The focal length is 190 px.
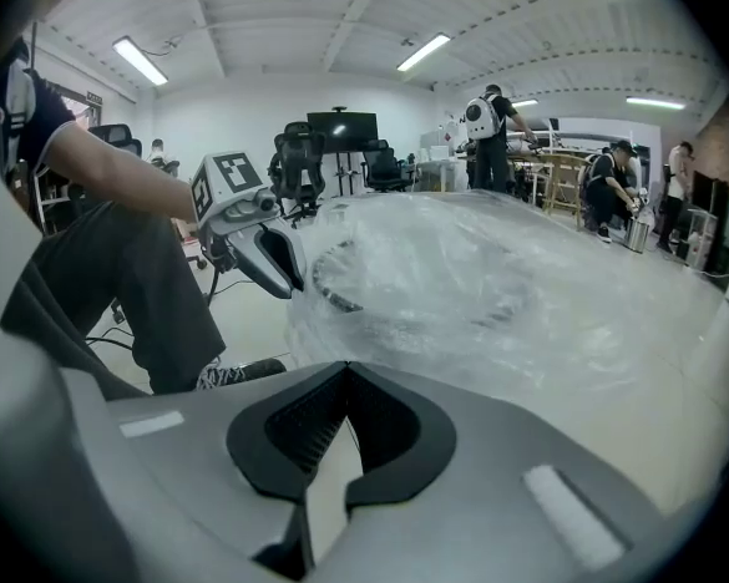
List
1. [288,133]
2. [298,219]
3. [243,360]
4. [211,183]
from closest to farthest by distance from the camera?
1. [211,183]
2. [243,360]
3. [288,133]
4. [298,219]

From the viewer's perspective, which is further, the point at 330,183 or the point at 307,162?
the point at 330,183

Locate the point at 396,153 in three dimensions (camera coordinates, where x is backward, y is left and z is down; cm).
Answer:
(-337.0, -73.2, -288.9)

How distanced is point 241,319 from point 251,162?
506 millimetres

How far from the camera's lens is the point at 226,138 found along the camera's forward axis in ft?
6.73

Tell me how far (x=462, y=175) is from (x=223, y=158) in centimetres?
545.4

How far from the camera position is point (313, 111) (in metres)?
2.41

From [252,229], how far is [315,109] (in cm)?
392.6

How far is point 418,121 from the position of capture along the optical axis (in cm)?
316.8

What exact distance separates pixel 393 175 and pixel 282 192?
6.683 ft

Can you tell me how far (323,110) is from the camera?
246.5 cm

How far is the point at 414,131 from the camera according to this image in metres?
3.25

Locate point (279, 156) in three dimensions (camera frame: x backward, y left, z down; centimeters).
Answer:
(-153.8, 86.1, -138.9)

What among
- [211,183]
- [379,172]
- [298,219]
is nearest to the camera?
[211,183]

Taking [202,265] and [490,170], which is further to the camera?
[490,170]

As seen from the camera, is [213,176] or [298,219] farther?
[298,219]

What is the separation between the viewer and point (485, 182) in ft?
5.80

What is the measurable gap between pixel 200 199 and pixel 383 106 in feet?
14.85

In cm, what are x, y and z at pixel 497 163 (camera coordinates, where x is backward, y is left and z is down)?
(-153.1, -146.0, -132.4)

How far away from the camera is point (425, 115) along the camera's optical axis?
3151 mm

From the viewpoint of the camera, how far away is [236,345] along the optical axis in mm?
435

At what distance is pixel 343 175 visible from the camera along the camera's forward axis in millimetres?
2914

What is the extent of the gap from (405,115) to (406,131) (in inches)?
14.83
